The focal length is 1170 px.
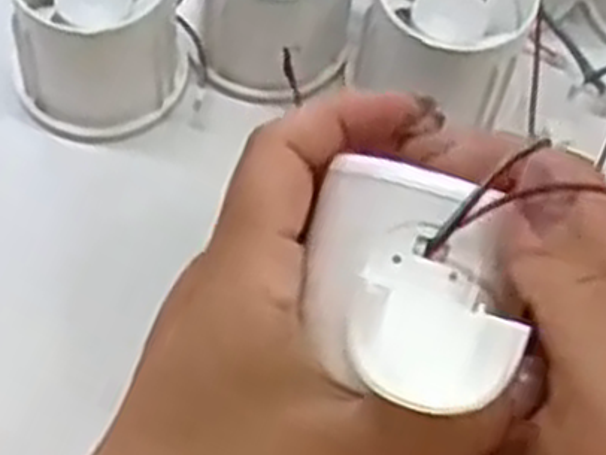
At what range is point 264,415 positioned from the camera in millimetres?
262

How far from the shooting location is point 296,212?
29.0 cm

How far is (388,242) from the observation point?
0.28 m

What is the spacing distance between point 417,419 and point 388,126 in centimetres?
8.0

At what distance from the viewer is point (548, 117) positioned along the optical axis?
0.40 meters

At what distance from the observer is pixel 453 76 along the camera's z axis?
36.6 centimetres

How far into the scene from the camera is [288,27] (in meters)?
0.38

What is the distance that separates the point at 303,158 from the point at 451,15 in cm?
10.8

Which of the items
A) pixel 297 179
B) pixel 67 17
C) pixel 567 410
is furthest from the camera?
pixel 67 17

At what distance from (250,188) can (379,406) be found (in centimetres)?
6.4

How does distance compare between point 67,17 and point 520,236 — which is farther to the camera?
point 67,17

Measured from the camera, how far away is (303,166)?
294mm

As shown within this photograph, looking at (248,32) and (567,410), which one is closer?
(567,410)

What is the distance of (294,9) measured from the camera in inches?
14.64

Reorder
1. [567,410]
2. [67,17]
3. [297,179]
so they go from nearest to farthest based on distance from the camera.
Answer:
[567,410], [297,179], [67,17]

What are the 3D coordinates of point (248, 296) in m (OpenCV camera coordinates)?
(-0.013, 0.016, 0.276)

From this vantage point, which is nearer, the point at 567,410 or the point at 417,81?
the point at 567,410

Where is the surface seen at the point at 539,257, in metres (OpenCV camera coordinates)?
(0.054, 0.007, 0.268)

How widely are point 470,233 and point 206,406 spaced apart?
7.5 centimetres

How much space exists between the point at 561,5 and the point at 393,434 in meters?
0.22

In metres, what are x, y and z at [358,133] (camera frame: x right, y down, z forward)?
(0.014, -0.024, 0.301)

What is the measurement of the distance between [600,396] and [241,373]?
0.08 metres

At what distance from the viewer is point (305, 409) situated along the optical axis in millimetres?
264
